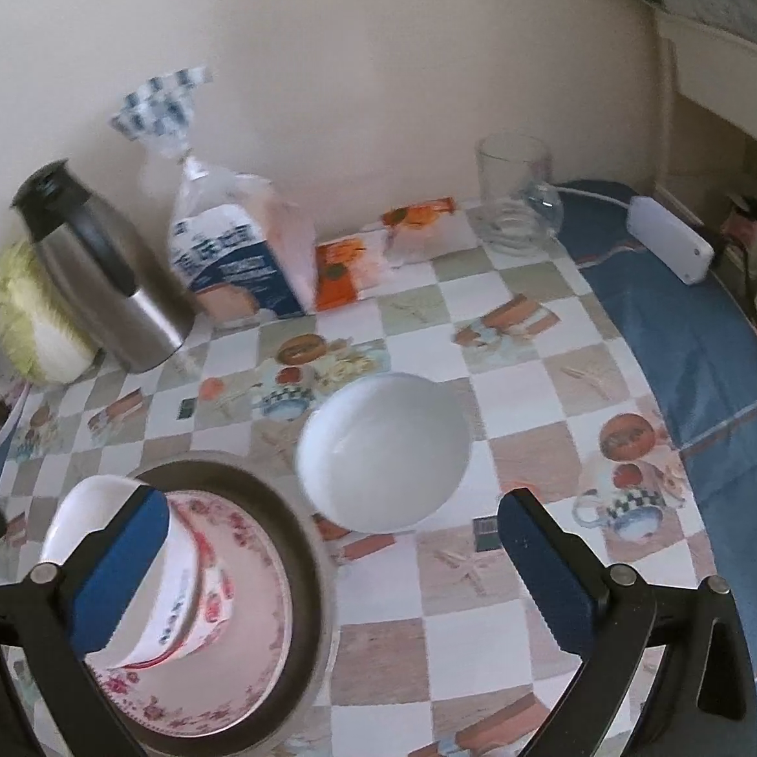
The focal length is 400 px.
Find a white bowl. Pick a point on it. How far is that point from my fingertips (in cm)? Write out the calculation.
Where the fingertips would meet: at (332, 481), depth ≈ 12.9 cm
White bowl: at (385, 452), depth ≈ 27.9 cm
Forward = object depth - fingertip depth = 27.9 - 12.9 = 15.0 cm
Right of the fingertips ≈ 3.9 cm
Down from the fingertips ≈ 2.1 cm
Distance = sqrt(forward^2 + right^2 + down^2) = sqrt(15.0^2 + 3.9^2 + 2.1^2) = 15.6 cm
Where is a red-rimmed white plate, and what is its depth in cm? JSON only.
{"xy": [198, 693], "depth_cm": 19.0}
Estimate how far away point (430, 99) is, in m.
0.37
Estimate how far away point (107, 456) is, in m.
0.39
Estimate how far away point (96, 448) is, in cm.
40.8
